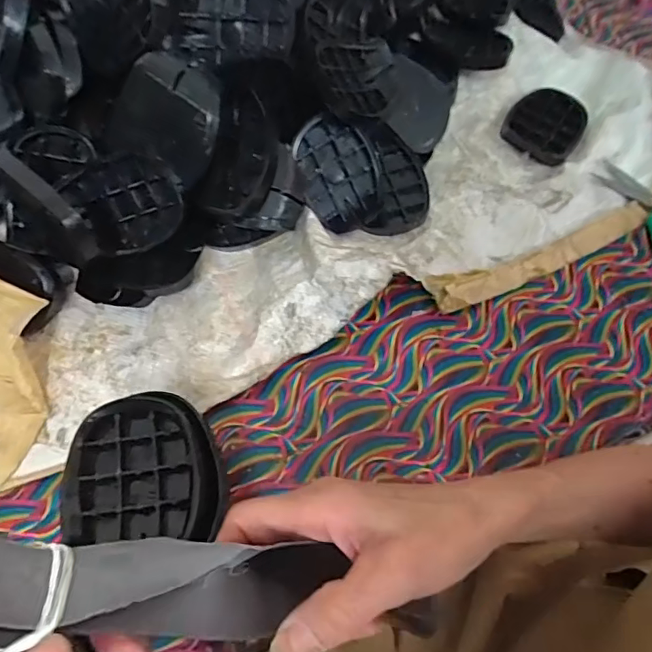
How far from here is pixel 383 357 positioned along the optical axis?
483 millimetres

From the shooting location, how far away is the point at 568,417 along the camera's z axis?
449mm

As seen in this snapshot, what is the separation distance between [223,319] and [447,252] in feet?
0.79

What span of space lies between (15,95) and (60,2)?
0.10 m

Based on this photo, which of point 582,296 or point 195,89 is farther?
point 582,296

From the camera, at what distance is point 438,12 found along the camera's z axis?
2.118ft

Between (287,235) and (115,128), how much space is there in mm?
185

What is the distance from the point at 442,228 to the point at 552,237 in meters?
0.12

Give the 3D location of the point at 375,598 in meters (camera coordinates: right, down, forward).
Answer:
(0.021, 0.112, 0.210)

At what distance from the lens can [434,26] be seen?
0.65 m

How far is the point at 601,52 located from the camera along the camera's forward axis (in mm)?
709

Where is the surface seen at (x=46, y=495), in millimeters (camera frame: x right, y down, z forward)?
(-229, 139, 418)

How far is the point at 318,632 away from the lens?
0.21 metres

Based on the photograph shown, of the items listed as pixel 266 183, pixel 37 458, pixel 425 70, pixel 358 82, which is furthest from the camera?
pixel 425 70

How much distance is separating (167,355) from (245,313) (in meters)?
0.08

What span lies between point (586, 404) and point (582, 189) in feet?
0.86

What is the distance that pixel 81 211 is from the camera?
1.549 ft

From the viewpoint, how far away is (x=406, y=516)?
0.23 m

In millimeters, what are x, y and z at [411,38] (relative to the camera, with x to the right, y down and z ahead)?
(107, -362, 642)

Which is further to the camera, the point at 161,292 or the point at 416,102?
the point at 416,102

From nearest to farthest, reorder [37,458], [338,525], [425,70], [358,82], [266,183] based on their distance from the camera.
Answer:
[338,525] < [37,458] < [266,183] < [358,82] < [425,70]

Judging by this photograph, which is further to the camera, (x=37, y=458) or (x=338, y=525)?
(x=37, y=458)

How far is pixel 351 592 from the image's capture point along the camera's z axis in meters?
0.21
